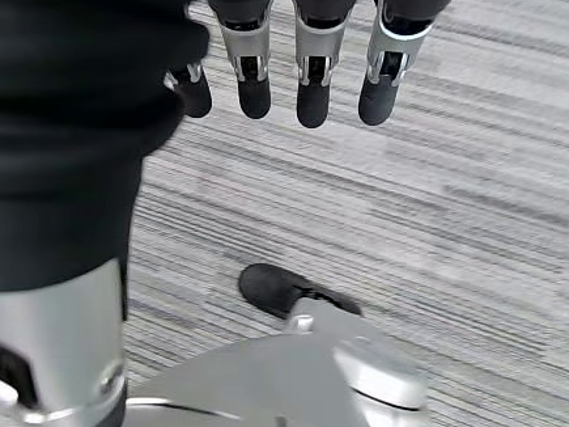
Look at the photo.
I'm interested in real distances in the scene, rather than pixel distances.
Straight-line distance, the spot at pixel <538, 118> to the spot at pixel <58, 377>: 0.690 m.
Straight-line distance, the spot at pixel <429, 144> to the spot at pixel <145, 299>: 0.479 m.
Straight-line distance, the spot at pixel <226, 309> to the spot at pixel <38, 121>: 0.556 m.
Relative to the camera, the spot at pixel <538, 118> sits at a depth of 0.607 m.
